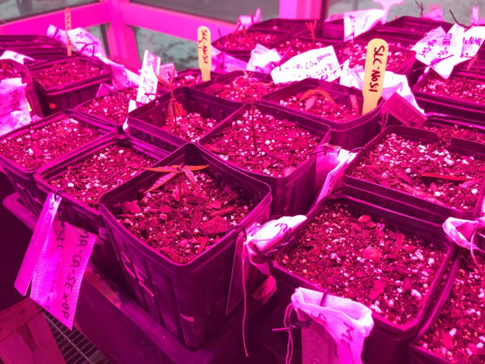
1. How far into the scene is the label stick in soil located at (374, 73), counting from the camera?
Depth: 47.6 cm.
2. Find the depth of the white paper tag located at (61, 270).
Somewhere near 42.1 cm.
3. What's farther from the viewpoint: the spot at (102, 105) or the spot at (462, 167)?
My answer is the spot at (102, 105).
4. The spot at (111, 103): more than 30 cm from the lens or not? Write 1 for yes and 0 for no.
1
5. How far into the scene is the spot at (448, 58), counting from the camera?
Estimated at 59.6 cm.
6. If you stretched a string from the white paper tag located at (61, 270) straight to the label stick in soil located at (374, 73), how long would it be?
roughly 33.3 cm
